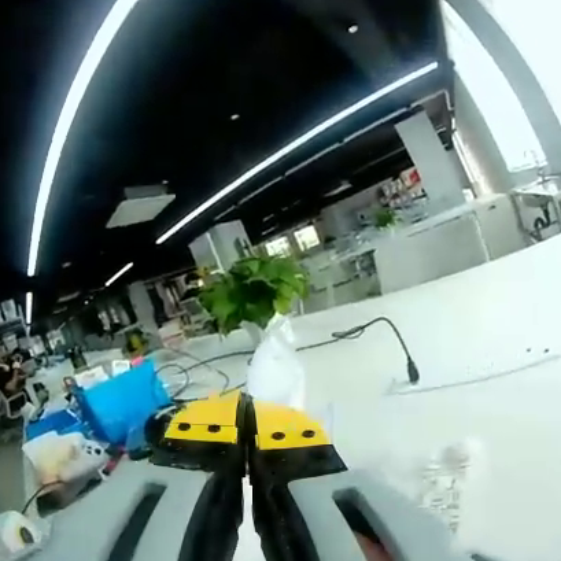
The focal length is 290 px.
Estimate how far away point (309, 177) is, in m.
5.174
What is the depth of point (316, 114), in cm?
347.7
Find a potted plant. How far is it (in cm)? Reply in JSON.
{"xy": [261, 287], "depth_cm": 84.1}
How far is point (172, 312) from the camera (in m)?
4.972
